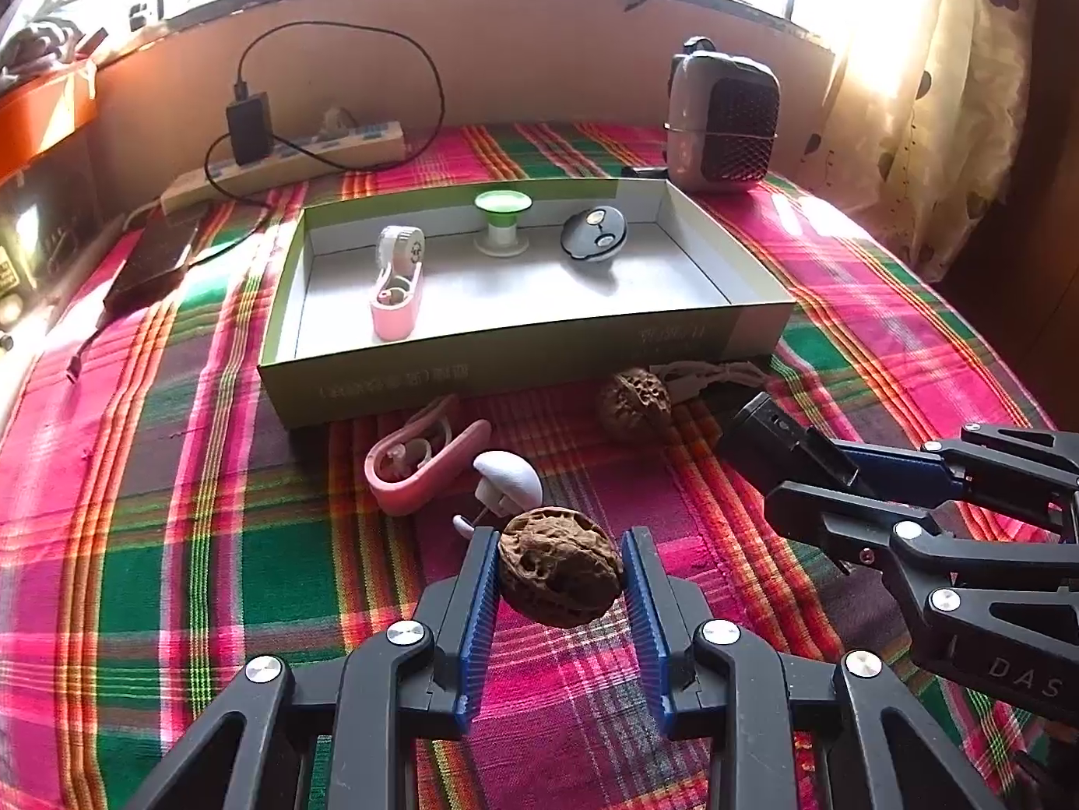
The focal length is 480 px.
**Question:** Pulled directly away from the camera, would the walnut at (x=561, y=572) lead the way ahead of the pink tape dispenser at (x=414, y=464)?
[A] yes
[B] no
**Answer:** [B] no

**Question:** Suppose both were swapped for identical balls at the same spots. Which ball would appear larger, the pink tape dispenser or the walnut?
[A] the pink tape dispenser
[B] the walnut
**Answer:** [B] the walnut

